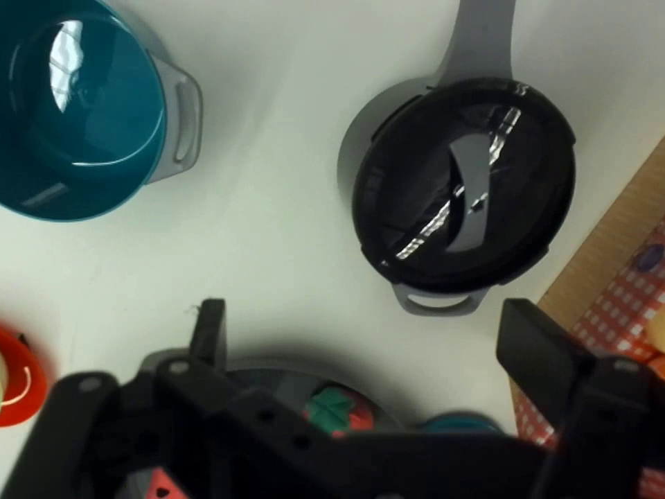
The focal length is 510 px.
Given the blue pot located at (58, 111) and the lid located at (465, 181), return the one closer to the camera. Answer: the lid
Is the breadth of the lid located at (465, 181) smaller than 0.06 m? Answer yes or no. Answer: no
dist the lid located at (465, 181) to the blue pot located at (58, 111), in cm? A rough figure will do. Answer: Best guess: 24 cm.
